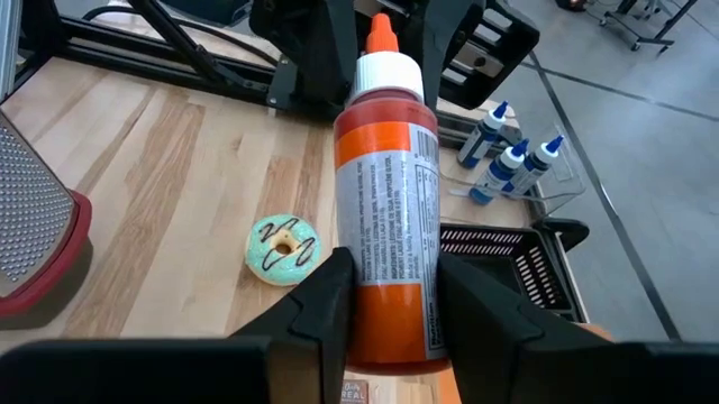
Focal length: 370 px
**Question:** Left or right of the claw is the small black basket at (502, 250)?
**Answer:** right

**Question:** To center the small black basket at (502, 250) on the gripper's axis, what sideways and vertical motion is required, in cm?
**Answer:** right 18.1 cm and down 17.6 cm

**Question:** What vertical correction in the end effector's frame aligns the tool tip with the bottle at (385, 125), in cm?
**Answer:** up 4.0 cm

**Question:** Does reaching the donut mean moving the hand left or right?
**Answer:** left

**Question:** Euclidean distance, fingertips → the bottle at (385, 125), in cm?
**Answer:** 4.1 cm

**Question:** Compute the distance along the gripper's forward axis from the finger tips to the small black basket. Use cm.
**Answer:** 34.3 cm

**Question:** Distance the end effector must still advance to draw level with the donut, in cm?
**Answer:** 26.6 cm

